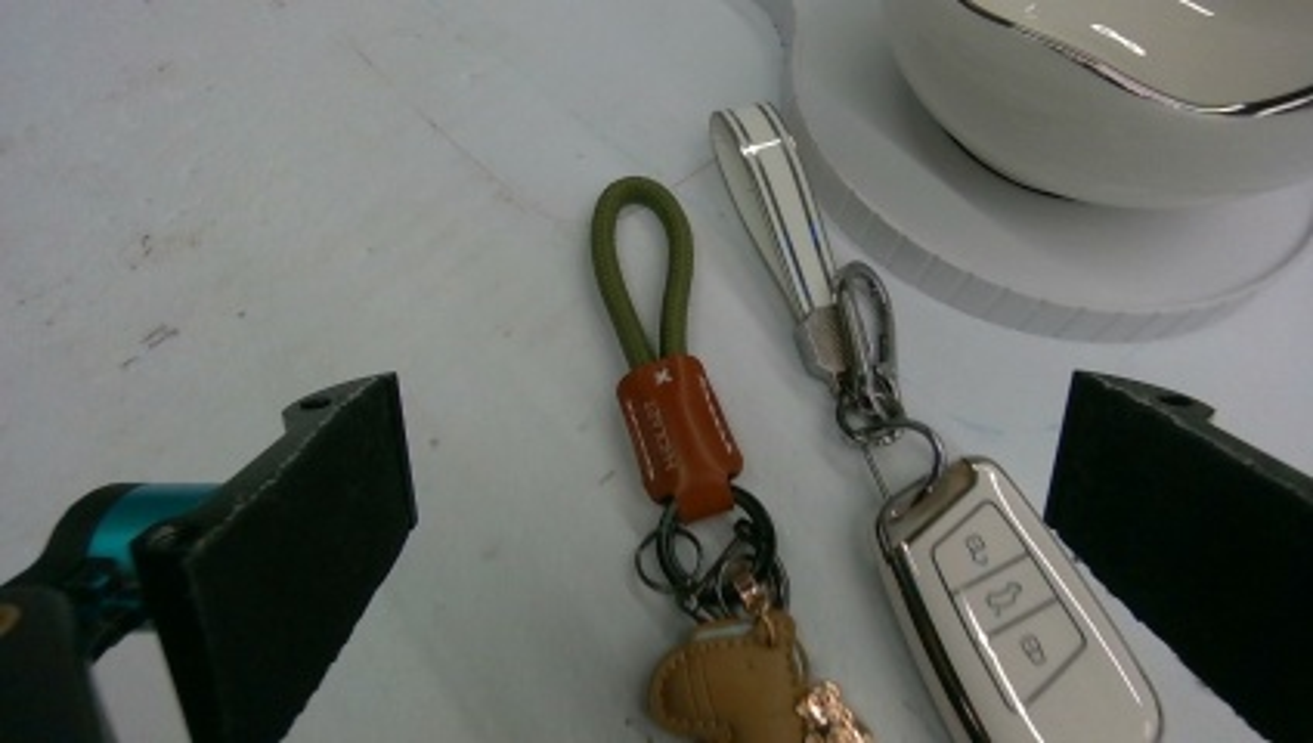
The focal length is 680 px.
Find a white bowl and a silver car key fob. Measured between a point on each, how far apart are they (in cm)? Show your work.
White bowl: pixel (1128, 100), depth ≈ 13.6 cm
Silver car key fob: pixel (1032, 673), depth ≈ 13.4 cm
Gap across the image ≈ 11.8 cm
Depth gap = 13.6 − 13.4 = 0.2 cm
Distance = √(gap across the image² + depth gap²) = √(11.8² + 0.2²) = 11.8 cm
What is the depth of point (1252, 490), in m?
0.068
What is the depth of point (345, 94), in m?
0.222
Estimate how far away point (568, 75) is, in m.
0.229
